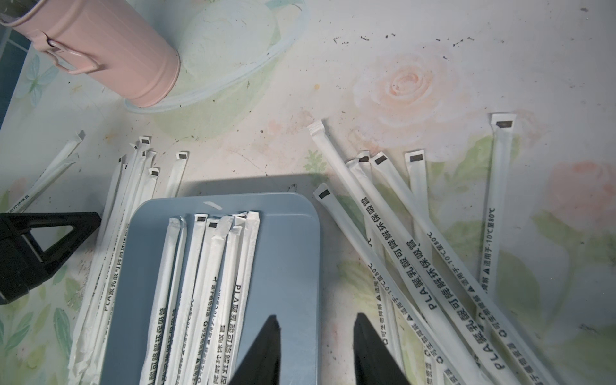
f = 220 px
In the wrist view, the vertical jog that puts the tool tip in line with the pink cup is 5.1 in up.
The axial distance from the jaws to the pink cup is 7.8 in.
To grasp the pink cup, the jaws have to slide left.
